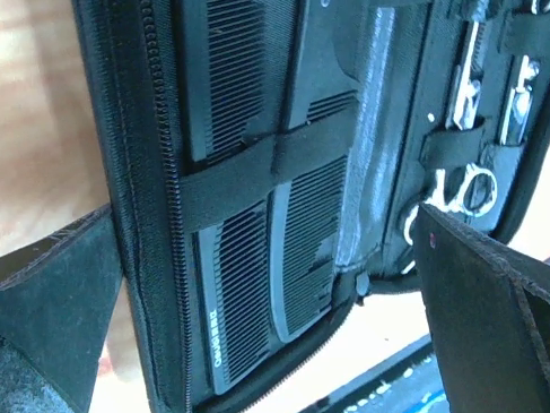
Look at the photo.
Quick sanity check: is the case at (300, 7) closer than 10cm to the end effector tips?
Yes.
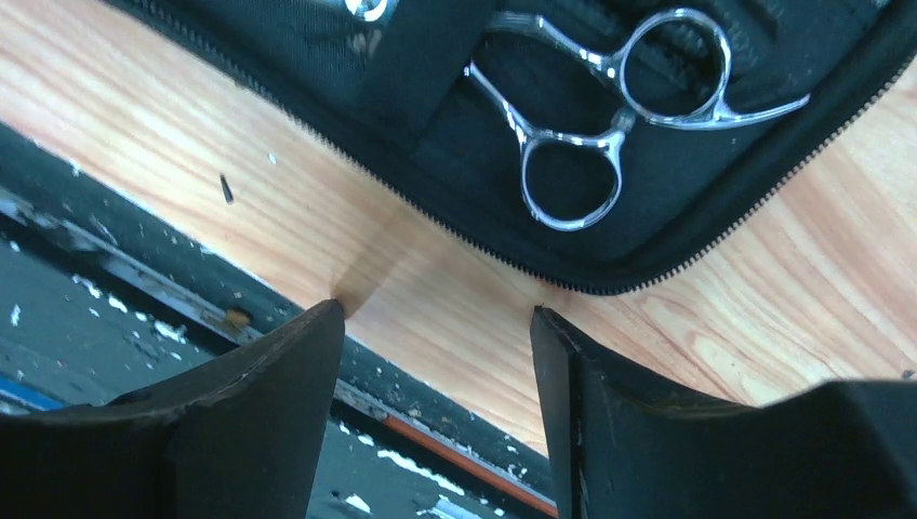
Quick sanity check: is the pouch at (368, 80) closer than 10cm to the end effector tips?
Yes.
